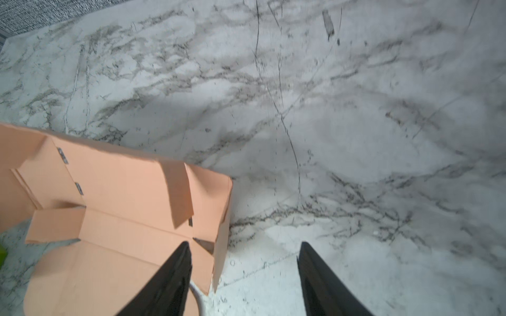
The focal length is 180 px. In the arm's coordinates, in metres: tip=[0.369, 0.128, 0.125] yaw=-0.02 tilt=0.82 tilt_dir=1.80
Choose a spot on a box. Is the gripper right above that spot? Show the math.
Box: at (123, 186)
Going straight down, the gripper lands at: (269, 233)
Error right in the image ~ -0.137 m
Error up in the image ~ 0.045 m
Image right, in the arm's axes = (cos(yaw), sin(yaw)) = (cos(-0.02), sin(-0.02)) = (1.000, -0.020)
Image up, in the arm's axes = (-sin(yaw), cos(yaw)) = (0.020, 1.000)
Move = error right * image right + error up * image up = -0.137 * (1.000, -0.020) + 0.045 * (0.020, 1.000) = (-0.136, 0.048) m
New position = tip + move = (0.369, 0.128) + (-0.136, 0.048) = (0.233, 0.176) m
Length of the move = sqrt((-0.136)**2 + 0.048**2) = 0.144 m
Lined up (within 0.02 m)? 0.144 >= 0.02, so no
